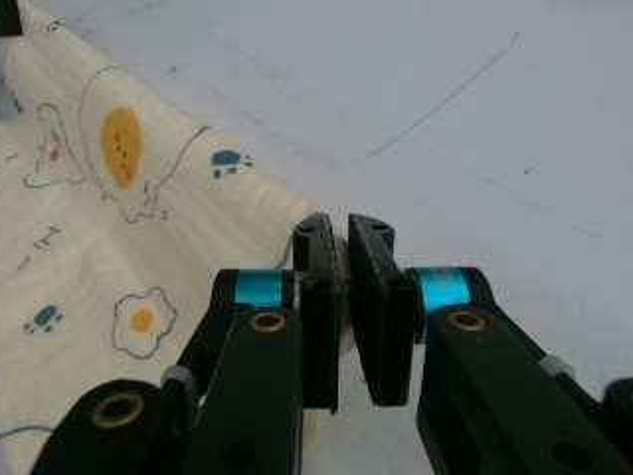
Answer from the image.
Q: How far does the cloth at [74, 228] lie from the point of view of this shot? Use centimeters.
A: about 20.8 centimeters
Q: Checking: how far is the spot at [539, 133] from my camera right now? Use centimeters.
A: about 18.9 centimeters
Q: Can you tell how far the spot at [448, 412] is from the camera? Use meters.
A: about 0.068 meters
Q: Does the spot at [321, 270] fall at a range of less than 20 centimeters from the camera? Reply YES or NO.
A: YES
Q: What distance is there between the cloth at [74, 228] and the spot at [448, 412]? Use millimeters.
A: about 202 millimeters
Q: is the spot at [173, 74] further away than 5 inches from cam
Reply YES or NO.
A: YES
